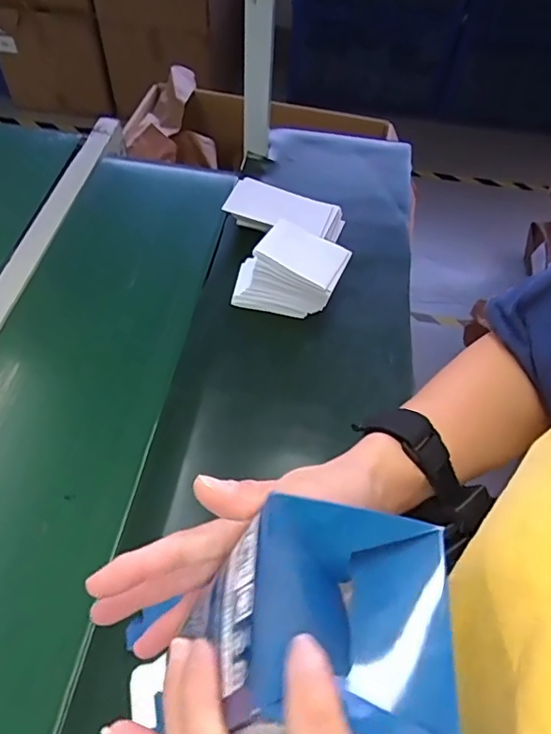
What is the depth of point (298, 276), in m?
0.689
